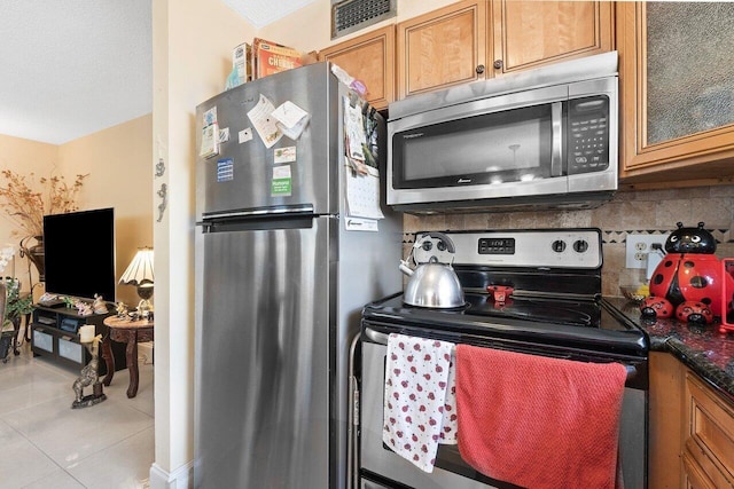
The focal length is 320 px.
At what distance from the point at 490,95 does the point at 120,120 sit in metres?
3.95

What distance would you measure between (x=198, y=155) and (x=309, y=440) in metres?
1.26

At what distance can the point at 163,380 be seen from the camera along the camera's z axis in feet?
4.76

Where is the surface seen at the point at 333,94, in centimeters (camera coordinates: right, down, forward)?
(-12, -54, 114)

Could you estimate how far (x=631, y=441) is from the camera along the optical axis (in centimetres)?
78

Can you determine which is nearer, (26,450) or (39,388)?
(26,450)

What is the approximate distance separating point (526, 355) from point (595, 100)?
850 mm

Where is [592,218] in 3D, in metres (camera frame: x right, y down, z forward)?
(0.95, -0.11, 1.33)

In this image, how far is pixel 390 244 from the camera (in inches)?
61.1

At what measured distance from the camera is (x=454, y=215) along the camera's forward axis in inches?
63.2

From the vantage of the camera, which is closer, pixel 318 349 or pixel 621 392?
pixel 621 392

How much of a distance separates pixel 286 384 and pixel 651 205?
1.56 meters

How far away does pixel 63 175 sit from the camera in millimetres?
4066

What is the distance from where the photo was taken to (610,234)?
4.25 ft

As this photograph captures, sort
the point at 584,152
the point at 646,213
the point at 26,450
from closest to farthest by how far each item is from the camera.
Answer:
1. the point at 584,152
2. the point at 646,213
3. the point at 26,450

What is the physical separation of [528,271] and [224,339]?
1329mm

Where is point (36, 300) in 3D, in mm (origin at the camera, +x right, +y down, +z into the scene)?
(-4151, 705, 3965)

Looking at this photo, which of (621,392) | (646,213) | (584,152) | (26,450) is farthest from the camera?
(26,450)

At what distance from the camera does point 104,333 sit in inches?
108

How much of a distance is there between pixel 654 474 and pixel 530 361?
396 millimetres

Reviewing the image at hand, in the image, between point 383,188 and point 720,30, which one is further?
point 383,188

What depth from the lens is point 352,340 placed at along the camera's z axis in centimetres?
117

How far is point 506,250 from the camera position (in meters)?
1.44
